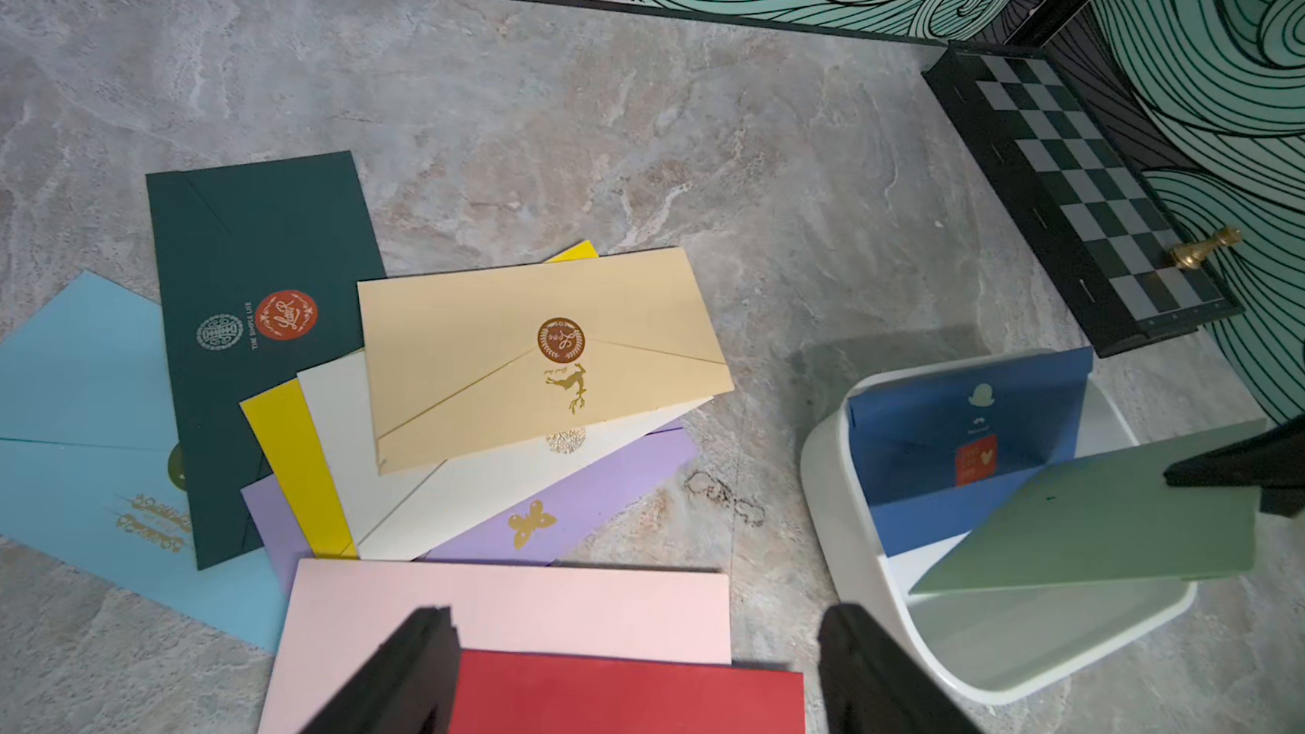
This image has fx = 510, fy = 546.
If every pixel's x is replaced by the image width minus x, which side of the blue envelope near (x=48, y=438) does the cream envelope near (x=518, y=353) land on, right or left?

left

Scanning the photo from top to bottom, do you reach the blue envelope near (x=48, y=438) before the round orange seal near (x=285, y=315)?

no

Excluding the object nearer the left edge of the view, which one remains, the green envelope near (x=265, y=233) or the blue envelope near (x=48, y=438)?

the green envelope

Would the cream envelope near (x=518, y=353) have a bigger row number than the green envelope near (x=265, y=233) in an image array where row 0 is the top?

yes

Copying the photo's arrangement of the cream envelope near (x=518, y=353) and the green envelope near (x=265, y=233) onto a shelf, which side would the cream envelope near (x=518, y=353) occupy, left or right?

right

